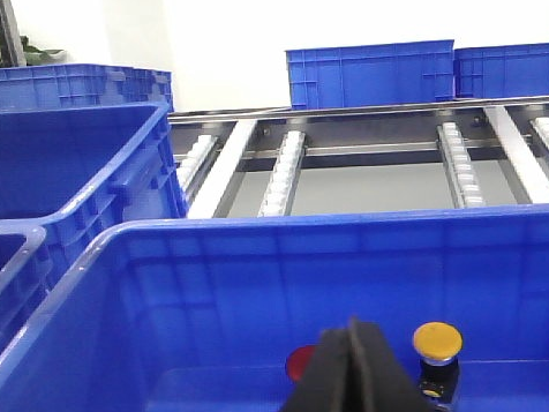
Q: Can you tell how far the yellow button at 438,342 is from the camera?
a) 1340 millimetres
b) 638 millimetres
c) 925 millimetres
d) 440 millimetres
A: d
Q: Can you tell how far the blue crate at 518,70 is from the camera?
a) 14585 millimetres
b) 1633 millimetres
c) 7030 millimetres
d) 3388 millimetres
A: b
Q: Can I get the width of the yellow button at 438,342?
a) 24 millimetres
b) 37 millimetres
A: b
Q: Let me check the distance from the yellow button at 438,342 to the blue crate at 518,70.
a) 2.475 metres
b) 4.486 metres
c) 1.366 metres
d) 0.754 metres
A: c
